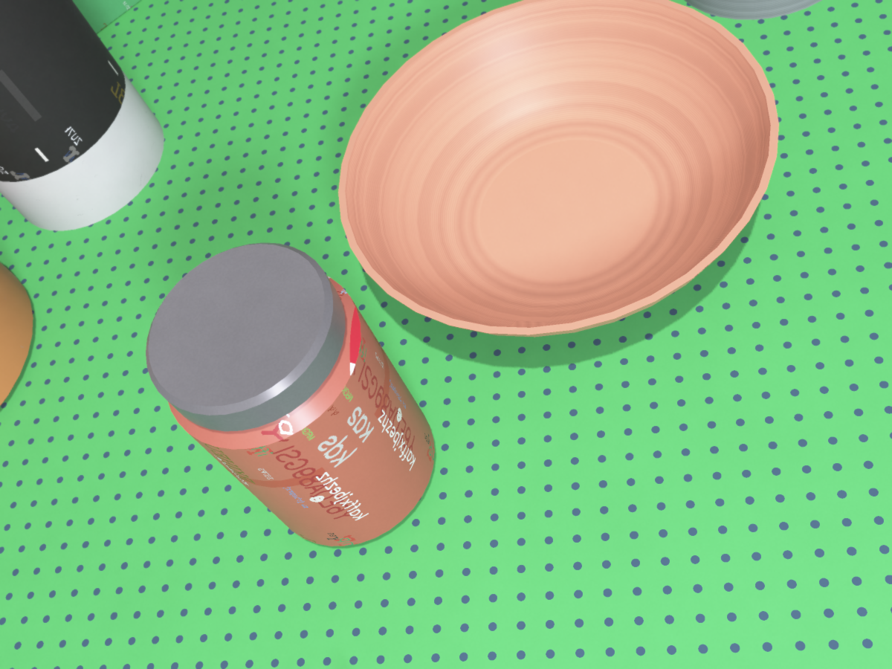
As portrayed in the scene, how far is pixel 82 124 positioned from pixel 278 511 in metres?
0.233

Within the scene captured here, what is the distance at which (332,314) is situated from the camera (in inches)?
12.74

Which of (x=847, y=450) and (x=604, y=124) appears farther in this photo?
(x=604, y=124)

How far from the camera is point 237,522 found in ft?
1.388

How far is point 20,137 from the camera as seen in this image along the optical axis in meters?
0.487

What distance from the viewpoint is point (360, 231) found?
1.424 feet

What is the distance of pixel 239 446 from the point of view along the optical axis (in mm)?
328

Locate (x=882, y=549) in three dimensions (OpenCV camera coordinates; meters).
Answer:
(0.146, 0.072, 0.350)

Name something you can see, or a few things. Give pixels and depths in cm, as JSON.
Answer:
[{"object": "jar", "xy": [291, 393], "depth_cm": 31.6}]

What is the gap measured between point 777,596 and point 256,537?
0.198 m

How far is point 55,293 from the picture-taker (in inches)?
20.49

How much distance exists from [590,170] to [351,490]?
0.617 ft

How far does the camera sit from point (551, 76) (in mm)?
482

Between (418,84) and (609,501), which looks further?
(418,84)

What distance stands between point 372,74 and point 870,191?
0.252m

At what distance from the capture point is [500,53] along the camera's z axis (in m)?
0.482

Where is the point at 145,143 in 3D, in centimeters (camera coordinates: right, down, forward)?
(-15.5, -9.8, 53.9)

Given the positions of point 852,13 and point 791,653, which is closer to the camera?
point 791,653
